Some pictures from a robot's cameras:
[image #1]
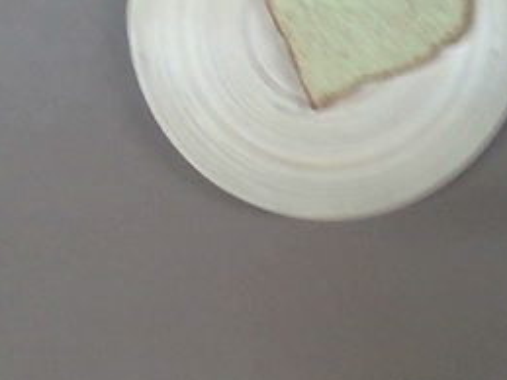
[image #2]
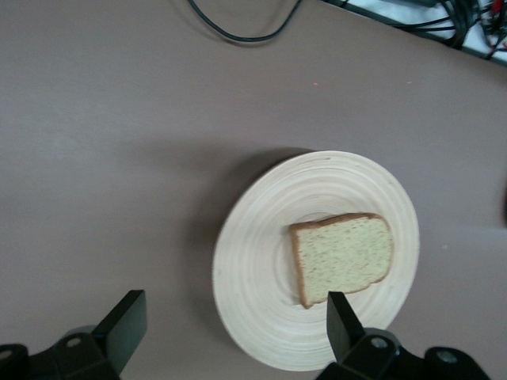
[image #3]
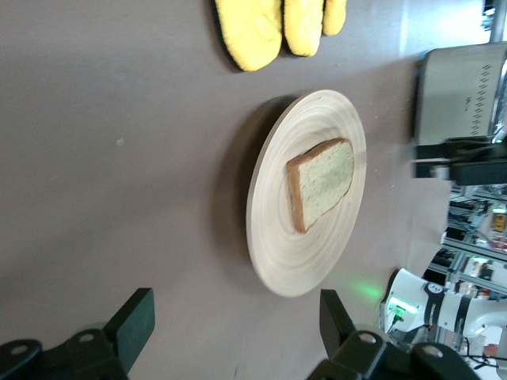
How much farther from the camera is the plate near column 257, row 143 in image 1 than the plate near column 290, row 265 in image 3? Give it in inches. 6.4 inches
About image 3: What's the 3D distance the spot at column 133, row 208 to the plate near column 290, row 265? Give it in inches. 10.0 inches
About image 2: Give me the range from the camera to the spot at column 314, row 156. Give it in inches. 15.2 inches
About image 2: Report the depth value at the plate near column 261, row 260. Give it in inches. 16.0 inches
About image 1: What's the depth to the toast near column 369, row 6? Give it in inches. 22.6 inches
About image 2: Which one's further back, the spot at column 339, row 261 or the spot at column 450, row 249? the spot at column 450, row 249
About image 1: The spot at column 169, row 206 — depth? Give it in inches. 25.8 inches
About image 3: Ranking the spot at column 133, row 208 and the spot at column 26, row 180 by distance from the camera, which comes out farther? the spot at column 133, row 208
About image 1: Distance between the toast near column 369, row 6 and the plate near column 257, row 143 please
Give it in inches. 5.5 inches
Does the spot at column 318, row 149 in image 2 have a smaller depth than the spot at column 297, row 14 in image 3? no
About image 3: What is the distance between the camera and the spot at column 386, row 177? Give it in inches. 29.9 inches
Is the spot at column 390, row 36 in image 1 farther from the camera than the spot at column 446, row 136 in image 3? no
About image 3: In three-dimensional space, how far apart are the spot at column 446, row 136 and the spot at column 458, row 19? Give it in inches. 18.8 inches
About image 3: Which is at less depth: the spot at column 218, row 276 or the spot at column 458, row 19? the spot at column 218, row 276
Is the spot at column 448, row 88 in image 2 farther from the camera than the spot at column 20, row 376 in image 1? no
